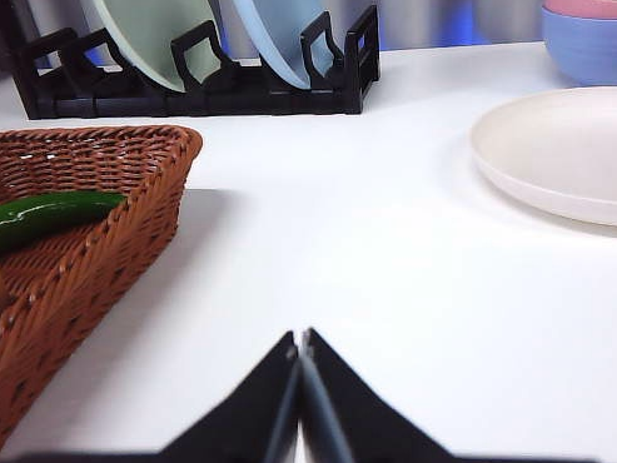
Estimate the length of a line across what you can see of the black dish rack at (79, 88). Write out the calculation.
Physical size ≈ 41.4 cm
Opposite edges: (16, 86), (378, 58)
Size in the image = √((378 − 16)² + (86 − 58)²) = 363 px
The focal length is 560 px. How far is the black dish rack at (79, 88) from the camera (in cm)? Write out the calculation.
Depth = focal length × physical size / size in the image = 560 × 41.4 / 363 = 63.9 cm
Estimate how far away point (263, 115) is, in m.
0.595
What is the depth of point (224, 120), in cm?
59.8
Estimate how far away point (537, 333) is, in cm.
27.6
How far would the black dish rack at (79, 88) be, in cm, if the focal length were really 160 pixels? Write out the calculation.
Depth = focal length × physical size / size in the image = 160 × 41.4 / 363 = 18.2 cm
